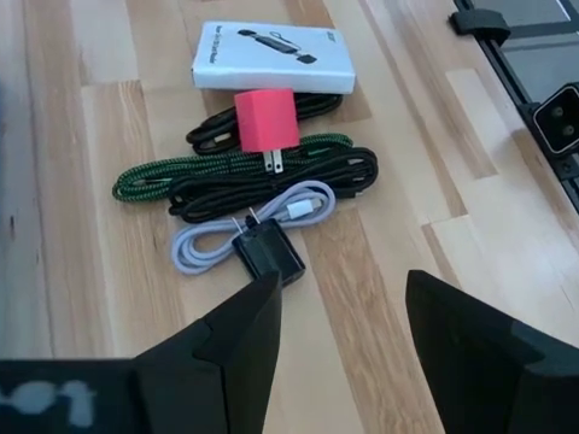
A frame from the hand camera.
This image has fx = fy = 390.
Q1. How far is the spot at (273, 263) from the spot at (53, 338) in inches?
A1. 5.4 inches

Q2. Is the spot at (273, 263) nearer the camera than the spot at (423, 151), or is it the reverse?
A2. the spot at (273, 263)

Q3. Is the spot at (53, 338) or the spot at (158, 92) the nearer one?
A3. the spot at (53, 338)

Q4. How far back from the lens is the spot at (193, 179) in inches?
A4. 10.2 inches

Q5. Find the depth of the spot at (136, 300). Report lengths in inches.
A5. 9.8 inches

Q6. How far are the spot at (303, 316) and the spot at (158, 92) from each other in inches?
A6. 8.1 inches

